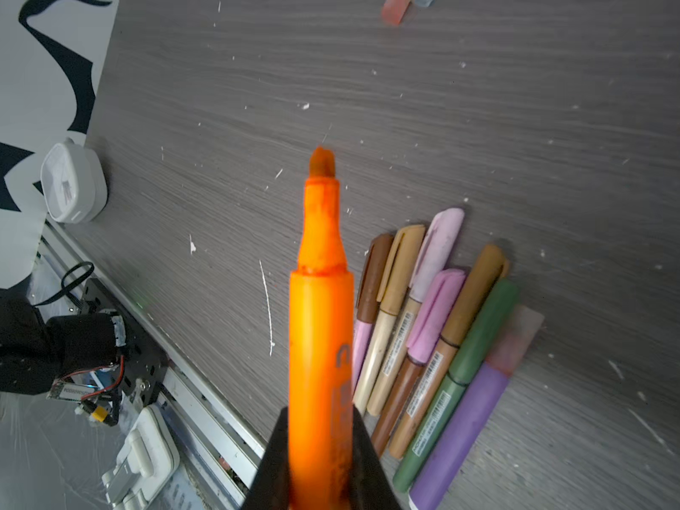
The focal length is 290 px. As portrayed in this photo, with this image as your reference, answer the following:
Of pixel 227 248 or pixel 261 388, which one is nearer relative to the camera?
pixel 261 388

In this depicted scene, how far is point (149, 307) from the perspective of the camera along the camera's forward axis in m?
0.33

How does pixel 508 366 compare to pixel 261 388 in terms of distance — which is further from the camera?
pixel 261 388

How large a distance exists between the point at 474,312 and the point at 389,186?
0.10 m

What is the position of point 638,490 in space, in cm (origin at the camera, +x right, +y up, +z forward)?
(14.2, -10.5, 14.7)

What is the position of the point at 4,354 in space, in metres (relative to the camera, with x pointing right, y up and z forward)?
(-0.289, -0.080, 0.223)

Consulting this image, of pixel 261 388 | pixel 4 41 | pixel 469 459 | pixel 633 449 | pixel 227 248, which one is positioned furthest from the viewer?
pixel 4 41

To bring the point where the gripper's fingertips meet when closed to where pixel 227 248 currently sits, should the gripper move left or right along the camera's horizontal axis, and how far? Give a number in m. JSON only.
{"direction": "left", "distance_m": 0.105}

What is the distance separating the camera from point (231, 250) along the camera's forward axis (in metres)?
0.27

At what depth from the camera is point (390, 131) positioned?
0.21m

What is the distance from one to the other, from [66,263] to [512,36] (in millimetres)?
617

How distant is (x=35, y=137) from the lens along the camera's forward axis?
1.418 feet

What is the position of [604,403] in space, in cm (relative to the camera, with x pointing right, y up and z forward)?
(13.3, -7.1, 15.5)

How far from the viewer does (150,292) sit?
1.078 feet

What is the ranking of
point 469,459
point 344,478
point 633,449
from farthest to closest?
point 469,459 → point 633,449 → point 344,478

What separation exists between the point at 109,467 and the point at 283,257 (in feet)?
1.16

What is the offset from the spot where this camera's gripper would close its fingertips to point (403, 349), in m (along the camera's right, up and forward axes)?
(0.049, -0.007, 0.095)

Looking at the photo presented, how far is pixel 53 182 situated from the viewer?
0.37 metres

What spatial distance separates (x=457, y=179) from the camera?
0.626 feet

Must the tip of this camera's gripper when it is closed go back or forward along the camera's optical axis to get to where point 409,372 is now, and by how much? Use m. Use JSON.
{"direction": "forward", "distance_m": 0.092}

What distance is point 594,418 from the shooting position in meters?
0.16

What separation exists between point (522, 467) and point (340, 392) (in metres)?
0.17

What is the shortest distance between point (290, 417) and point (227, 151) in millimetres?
277

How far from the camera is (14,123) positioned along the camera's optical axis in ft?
1.34

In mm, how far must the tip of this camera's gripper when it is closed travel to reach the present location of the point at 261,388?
176

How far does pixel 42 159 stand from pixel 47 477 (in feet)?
1.58

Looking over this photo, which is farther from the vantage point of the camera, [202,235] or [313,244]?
[202,235]
